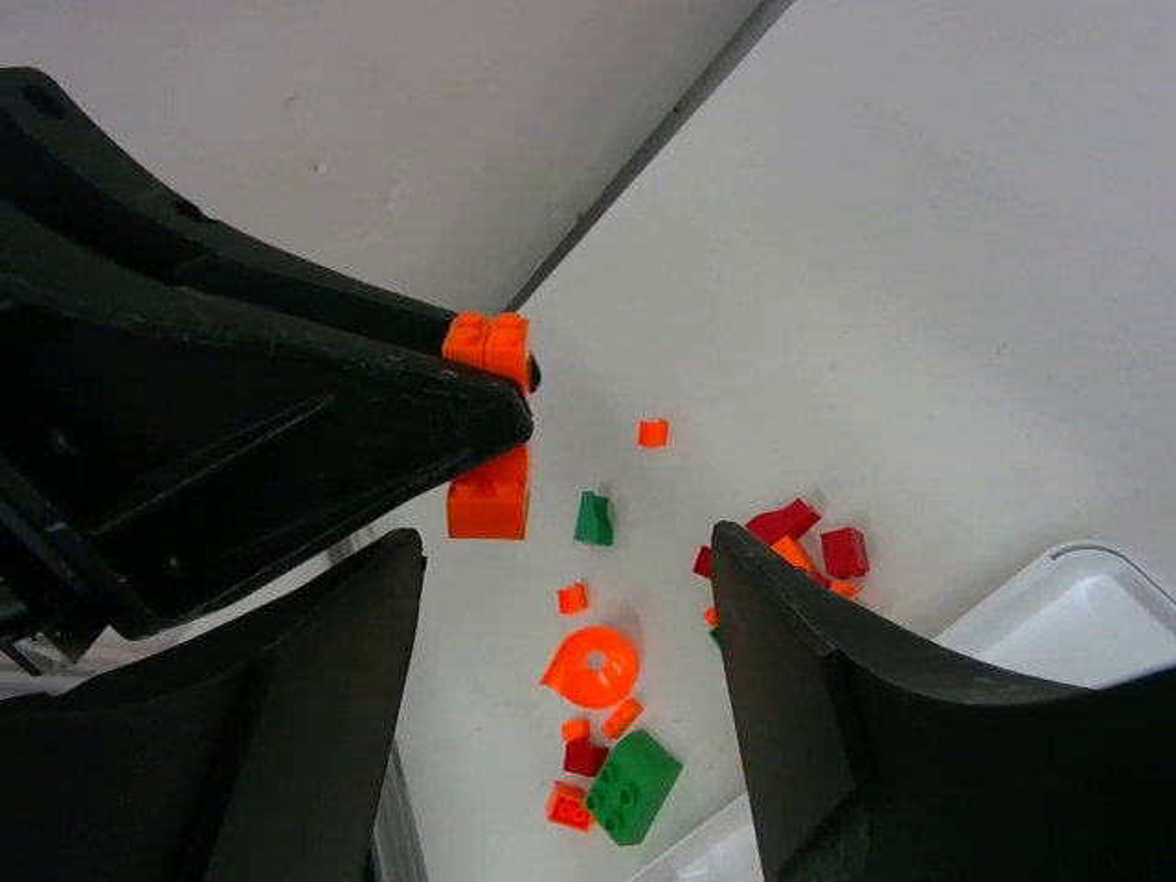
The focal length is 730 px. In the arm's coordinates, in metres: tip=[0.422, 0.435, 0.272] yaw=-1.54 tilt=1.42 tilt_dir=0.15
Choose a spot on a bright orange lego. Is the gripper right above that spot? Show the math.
Bright orange lego: at (594, 669)
Where the gripper would land: (915, 697)
Offset right in the picture ≈ -0.165 m
Offset up in the picture ≈ 0.032 m
Picture right, in the arm's axes = (cos(yaw), sin(yaw)) = (cos(-1.54), sin(-1.54)) = (0.031, -1.000)
Picture up, in the arm's axes = (-sin(yaw), cos(yaw)) = (1.000, 0.031)
Move = offset right × picture right + offset up × picture up = -0.165 × (0.031, -1.000) + 0.032 × (1.000, 0.031) = (0.027, 0.166) m
Goal = tip + move = (0.422, 0.435) + (0.027, 0.166) = (0.449, 0.601) m
Length of the move = √(0.027² + 0.166²) = 0.168 m
Lined up (within 0.02 m)? 0.168 ≥ 0.02, so no
